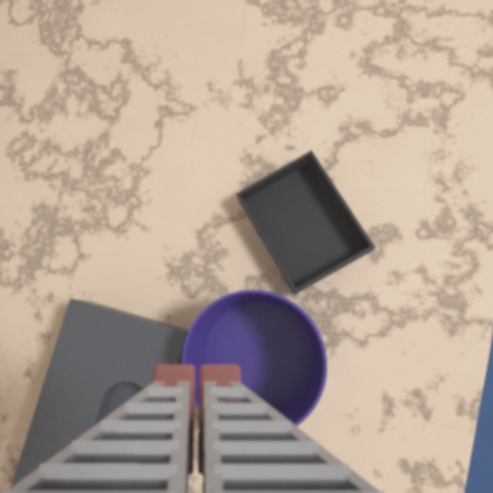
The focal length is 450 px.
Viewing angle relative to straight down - 11 deg
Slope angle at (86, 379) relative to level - 0 deg
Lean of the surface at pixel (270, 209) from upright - 90 deg
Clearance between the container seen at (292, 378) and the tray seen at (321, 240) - 0.01 metres
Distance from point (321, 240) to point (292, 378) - 0.11 metres
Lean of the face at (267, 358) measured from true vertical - 90 deg
